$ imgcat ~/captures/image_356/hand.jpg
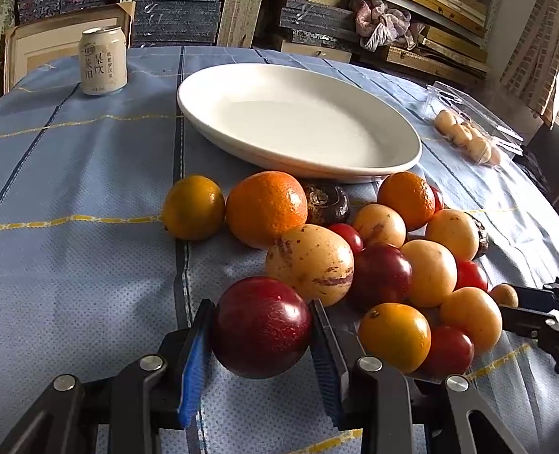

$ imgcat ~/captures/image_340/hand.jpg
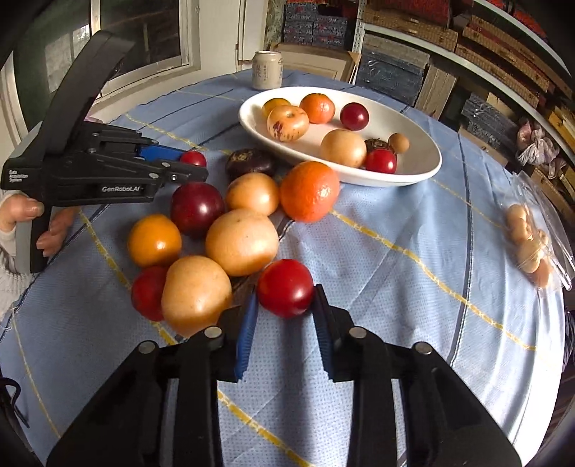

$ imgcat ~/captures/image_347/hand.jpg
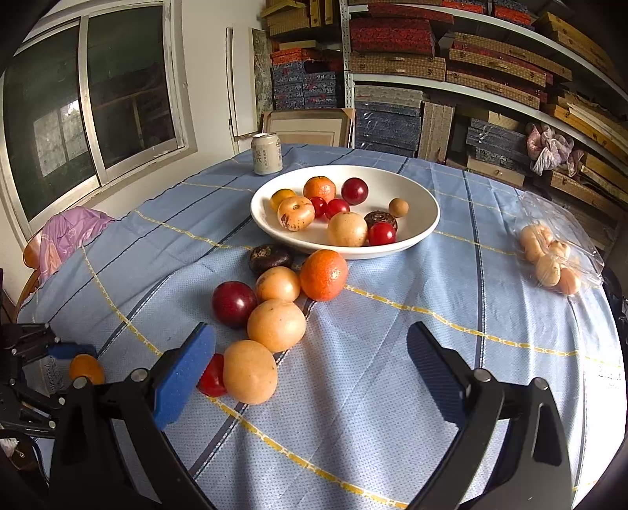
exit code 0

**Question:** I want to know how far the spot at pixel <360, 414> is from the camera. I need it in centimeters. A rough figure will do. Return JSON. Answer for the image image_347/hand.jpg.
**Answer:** {"result_cm": 14}

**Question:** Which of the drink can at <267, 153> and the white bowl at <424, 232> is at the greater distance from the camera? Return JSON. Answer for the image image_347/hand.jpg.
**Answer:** {"result": "drink can"}

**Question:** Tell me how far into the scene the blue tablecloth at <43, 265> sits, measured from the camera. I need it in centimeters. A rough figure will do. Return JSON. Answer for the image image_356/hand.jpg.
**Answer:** {"result_cm": 14}

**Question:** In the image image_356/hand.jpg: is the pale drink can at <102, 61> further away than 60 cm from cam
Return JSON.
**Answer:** {"result": false}

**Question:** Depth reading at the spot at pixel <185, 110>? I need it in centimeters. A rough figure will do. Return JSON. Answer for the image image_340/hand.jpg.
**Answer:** {"result_cm": 33}

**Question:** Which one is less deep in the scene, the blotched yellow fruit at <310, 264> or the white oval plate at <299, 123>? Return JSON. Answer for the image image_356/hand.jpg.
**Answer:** {"result": "blotched yellow fruit"}

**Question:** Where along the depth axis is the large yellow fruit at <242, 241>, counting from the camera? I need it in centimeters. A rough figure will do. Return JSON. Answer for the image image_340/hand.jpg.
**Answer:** {"result_cm": 12}

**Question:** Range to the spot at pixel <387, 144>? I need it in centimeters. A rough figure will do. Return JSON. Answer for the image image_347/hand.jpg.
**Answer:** {"result_cm": 126}

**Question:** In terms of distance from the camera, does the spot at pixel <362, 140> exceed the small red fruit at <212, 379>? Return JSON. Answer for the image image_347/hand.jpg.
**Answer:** {"result": true}

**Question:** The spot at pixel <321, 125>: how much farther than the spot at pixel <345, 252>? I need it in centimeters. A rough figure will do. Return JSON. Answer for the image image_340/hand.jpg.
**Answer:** {"result_cm": 12}

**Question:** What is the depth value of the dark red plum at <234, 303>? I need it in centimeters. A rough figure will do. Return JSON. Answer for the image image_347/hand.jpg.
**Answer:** {"result_cm": 19}

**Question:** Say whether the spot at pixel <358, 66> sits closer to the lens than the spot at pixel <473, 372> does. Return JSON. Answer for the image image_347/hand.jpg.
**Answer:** {"result": false}

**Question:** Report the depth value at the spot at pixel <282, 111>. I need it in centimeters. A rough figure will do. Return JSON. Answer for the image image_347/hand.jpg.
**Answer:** {"result_cm": 142}

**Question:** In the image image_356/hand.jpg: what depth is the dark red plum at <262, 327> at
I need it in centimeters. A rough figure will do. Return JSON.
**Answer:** {"result_cm": 10}

